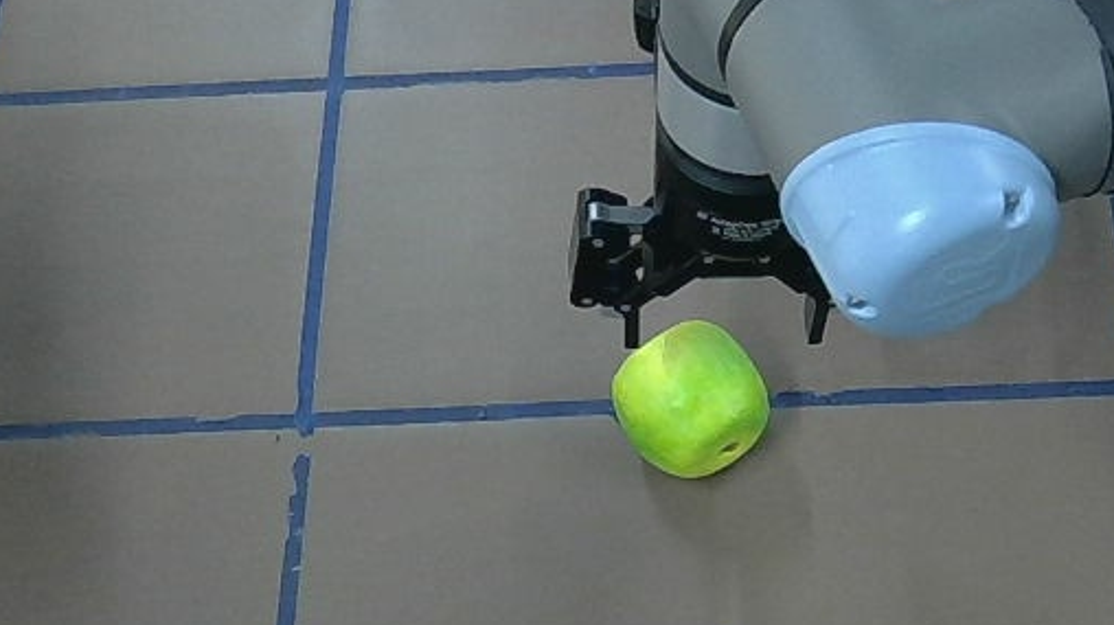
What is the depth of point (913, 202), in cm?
44.6
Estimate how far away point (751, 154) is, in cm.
59.3
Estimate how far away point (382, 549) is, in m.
0.86
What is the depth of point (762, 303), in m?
0.91
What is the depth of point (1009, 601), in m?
0.83
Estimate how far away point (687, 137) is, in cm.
59.9
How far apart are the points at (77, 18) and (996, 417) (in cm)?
66.7
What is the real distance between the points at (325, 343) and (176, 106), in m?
0.21
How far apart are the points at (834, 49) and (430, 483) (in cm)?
46.8
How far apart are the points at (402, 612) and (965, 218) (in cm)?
49.0
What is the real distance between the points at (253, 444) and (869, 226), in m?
0.55
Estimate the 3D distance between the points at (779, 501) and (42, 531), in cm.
42.1
